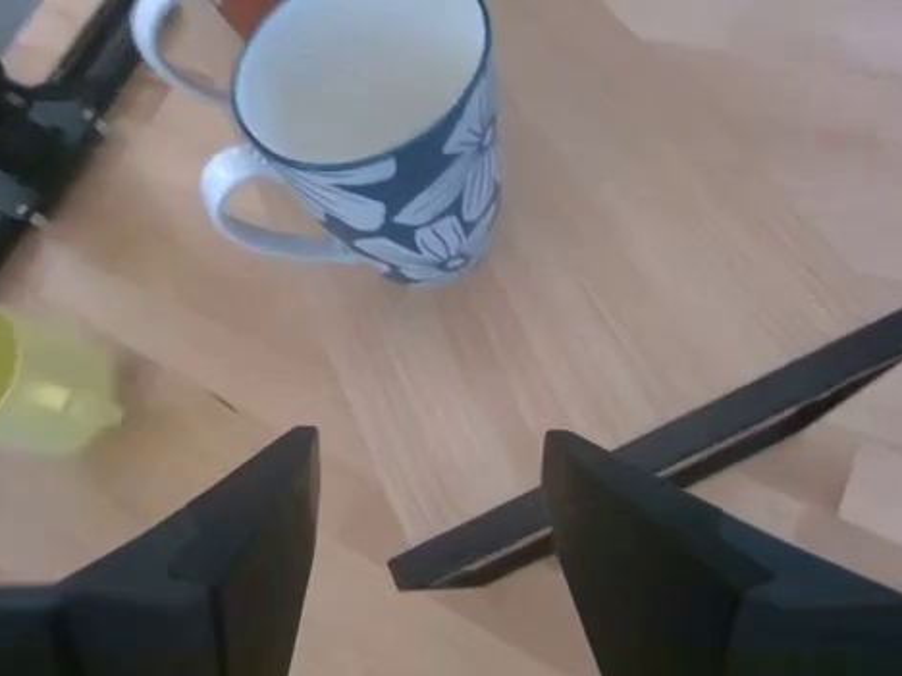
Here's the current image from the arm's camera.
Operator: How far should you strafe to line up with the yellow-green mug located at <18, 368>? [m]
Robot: left by 0.246m
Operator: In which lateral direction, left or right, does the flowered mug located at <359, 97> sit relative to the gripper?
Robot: left
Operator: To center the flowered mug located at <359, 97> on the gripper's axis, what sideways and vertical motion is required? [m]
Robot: left by 0.018m, up by 0.060m
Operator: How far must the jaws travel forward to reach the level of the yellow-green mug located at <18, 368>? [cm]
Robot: 27.3cm
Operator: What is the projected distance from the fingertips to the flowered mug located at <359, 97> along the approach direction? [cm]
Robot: 11.1cm
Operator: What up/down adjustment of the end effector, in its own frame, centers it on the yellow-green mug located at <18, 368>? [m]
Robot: down by 0.098m
